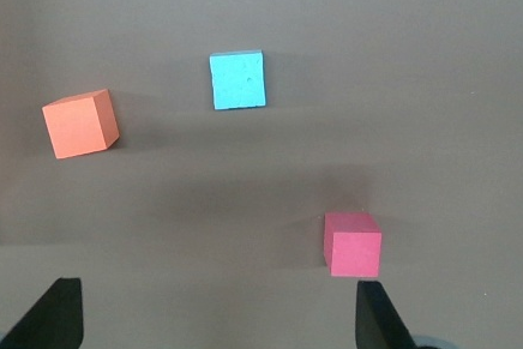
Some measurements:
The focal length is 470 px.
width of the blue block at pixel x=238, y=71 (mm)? 56 mm
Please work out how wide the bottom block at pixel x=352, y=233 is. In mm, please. 68 mm
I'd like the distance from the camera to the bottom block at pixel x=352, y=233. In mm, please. 555 mm
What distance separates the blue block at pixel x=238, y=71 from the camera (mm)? 513 mm
